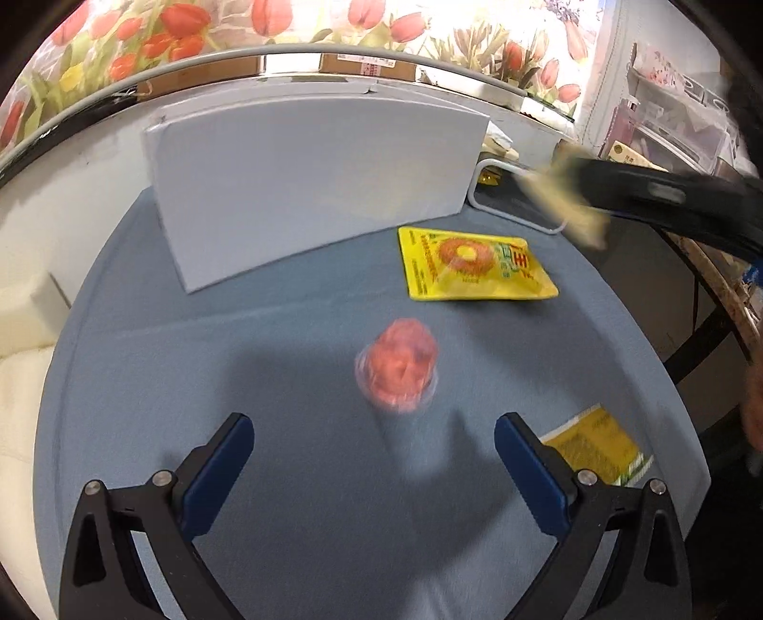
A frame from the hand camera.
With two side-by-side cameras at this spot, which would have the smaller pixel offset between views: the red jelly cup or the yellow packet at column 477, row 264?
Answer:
the yellow packet
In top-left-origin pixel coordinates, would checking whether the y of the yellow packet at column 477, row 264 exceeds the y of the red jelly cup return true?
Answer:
no
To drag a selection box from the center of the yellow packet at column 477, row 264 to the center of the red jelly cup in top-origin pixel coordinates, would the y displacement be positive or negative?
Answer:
positive
